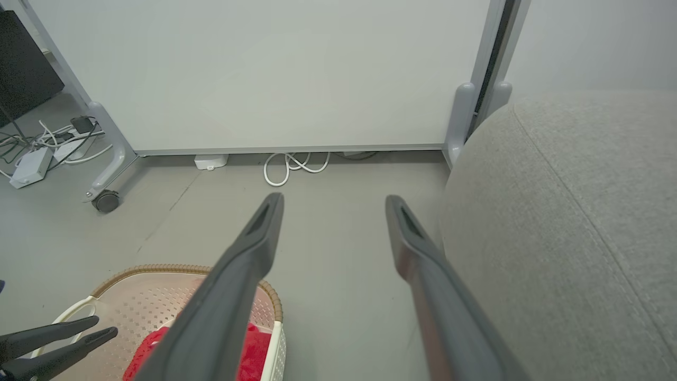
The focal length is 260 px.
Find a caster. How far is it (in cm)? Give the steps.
Position in the image: (107, 201)
Opposite edges: (98, 210), (117, 192)
Apparent size = √((117 - 98)² + (210 - 192)²) = 26 px
True size ≈ 6.7 cm
Depth = focal length × true size / apparent size = 260 × 6.7 / 26 = 67.0 cm
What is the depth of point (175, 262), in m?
0.571
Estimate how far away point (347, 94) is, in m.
0.609
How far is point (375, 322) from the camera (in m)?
0.453
